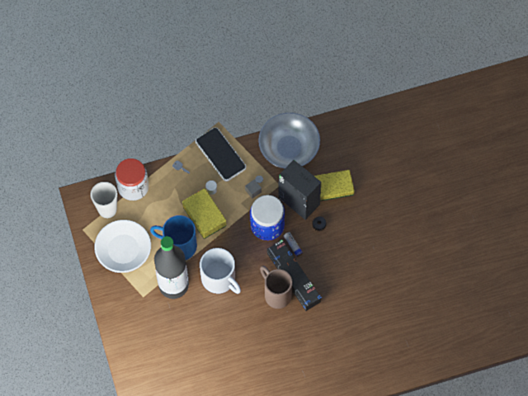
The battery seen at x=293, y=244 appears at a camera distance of 4.41 m.
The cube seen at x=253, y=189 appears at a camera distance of 4.46 m.
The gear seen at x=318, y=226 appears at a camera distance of 4.43 m.
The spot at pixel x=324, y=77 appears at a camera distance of 5.54 m.
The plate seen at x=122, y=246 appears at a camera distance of 4.43 m.
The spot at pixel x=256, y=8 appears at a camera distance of 5.64 m.
